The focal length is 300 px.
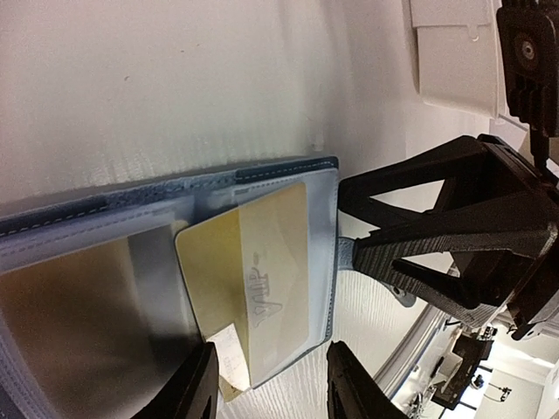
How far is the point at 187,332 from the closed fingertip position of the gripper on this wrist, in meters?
0.031

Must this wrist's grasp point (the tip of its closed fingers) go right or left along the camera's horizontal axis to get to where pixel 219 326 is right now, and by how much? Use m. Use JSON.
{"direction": "left", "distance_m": 0.019}

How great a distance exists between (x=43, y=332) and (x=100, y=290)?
0.024 meters

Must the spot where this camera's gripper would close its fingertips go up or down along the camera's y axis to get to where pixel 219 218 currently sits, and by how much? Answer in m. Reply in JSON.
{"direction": "up", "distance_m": 0.048}

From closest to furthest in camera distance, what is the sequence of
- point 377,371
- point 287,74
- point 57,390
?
point 57,390, point 287,74, point 377,371

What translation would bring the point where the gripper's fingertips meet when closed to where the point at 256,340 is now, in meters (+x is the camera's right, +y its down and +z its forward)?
(-0.006, 0.005, 0.025)

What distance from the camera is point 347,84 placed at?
134mm

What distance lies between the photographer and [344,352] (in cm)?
8.3

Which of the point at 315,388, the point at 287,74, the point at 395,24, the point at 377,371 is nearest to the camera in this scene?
the point at 287,74

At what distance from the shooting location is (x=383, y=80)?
157 mm

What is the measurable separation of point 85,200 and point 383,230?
0.331ft

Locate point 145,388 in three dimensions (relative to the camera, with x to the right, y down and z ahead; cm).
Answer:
(-4.8, 7.0, 9.1)

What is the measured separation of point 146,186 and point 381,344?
27.0cm

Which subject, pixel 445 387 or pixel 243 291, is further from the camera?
pixel 445 387

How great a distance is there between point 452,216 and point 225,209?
0.081 metres

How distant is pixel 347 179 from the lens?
0.138 m

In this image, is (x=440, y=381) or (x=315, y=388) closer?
(x=315, y=388)

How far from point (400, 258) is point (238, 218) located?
0.069 meters

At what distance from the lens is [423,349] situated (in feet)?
1.223

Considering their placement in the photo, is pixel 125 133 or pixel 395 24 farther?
pixel 395 24

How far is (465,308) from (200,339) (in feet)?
0.366

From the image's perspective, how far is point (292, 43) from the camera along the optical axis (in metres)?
0.106

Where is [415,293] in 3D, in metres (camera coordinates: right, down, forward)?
(0.062, 0.038, 0.115)

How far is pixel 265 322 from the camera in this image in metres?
0.119

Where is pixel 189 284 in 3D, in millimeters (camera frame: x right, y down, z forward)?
(-27, 26, 93)

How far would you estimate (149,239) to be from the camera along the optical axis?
0.083 m

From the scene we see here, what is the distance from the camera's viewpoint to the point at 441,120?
9.62 inches
